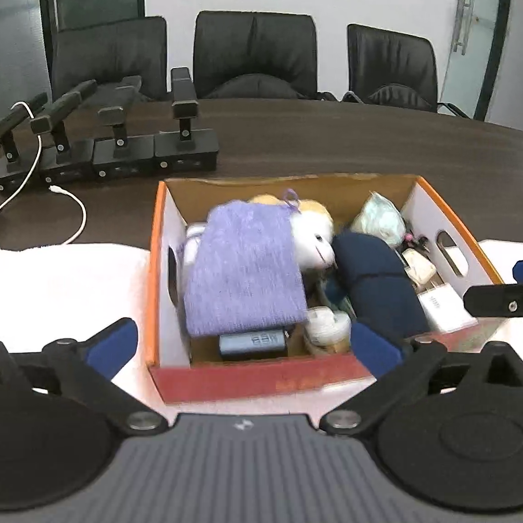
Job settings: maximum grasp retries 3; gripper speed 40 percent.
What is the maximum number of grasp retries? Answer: The maximum is 3 grasp retries.
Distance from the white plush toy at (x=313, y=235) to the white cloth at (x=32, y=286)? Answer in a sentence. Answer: It's about 30.0cm.
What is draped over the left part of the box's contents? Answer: It is a fuzzy purple cloth.
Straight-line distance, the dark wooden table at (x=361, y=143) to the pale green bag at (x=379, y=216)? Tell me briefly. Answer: Approximately 33.6cm.
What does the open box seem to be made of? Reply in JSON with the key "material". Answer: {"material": "cardboard"}
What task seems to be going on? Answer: Picking items from a box
